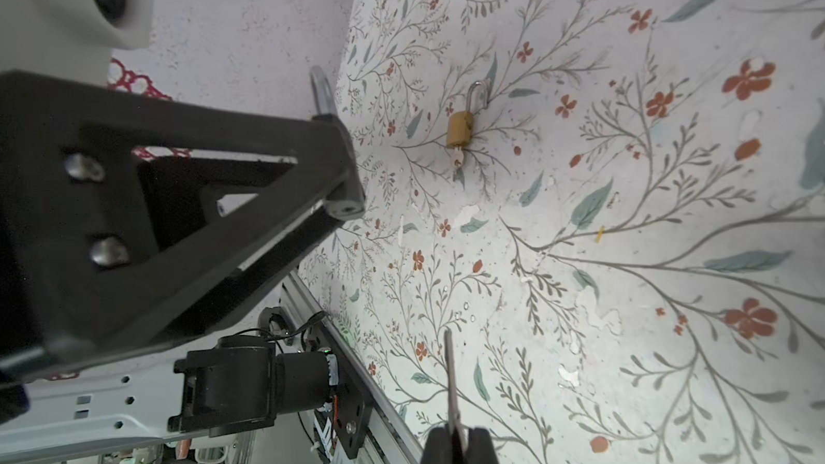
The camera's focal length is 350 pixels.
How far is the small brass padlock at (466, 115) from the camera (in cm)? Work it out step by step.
Real size ≈ 5.8 cm
Edge pixels: (451, 147), (483, 80)
Apparent size = sqrt((483 - 451)^2 + (147 - 80)^2) = 74 px
Distance from the camera = focal length * real size / apparent size = 350 * 5.8 / 74 = 27.4 cm
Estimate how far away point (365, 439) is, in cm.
36.0
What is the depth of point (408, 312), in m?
0.331
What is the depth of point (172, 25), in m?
0.495
